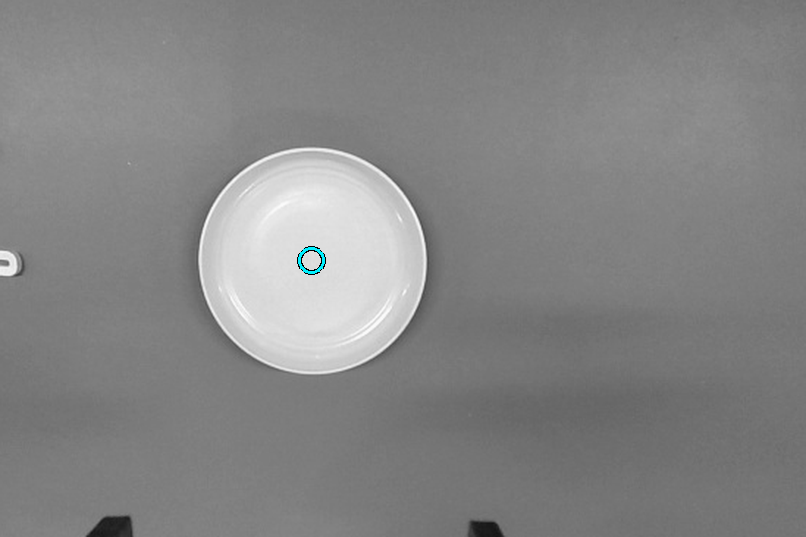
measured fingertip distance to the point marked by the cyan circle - 368mm.
